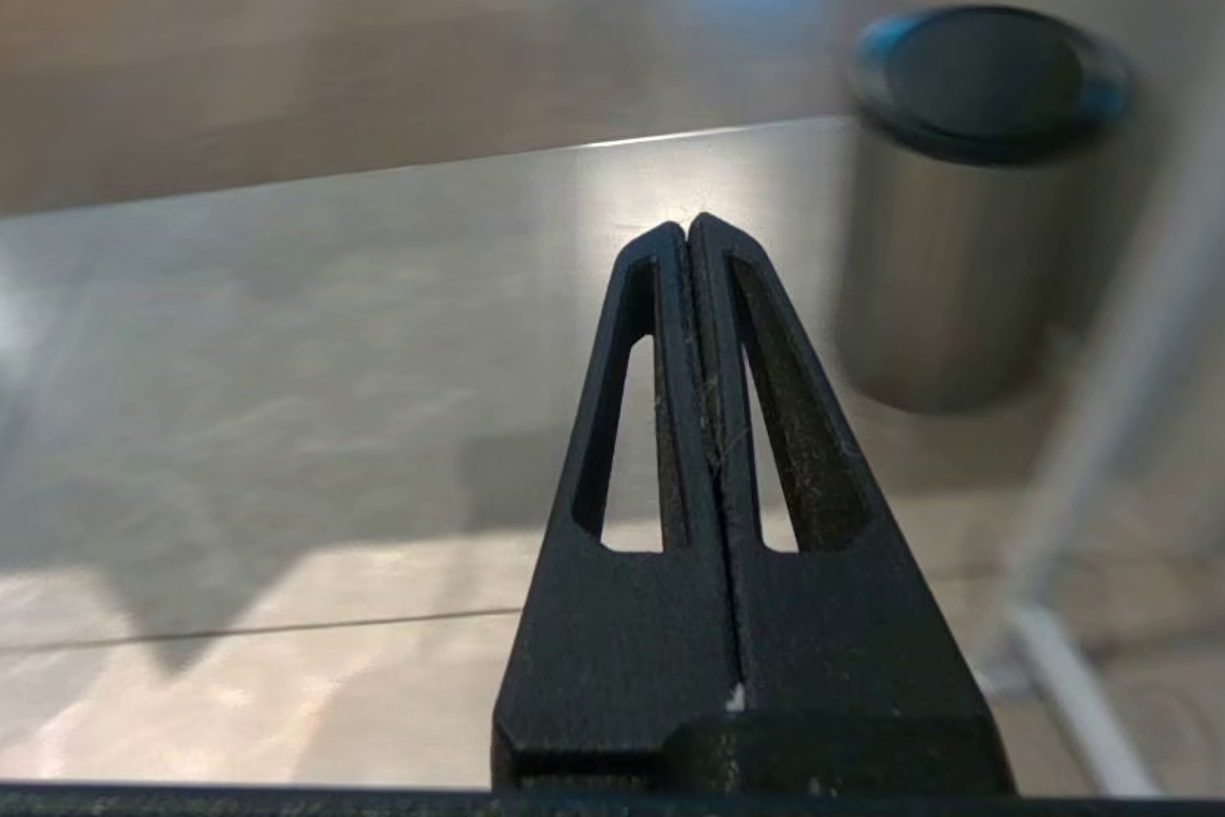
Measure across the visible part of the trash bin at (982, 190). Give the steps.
True size ~ 35.0 cm
Endpoints: (971, 408), (993, 6)
Size in pixels = sqrt((993 - 971)**2 + (408 - 6)**2) = 403 px
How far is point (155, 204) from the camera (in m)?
1.196
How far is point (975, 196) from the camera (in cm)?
69.1
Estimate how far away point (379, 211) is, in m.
1.143
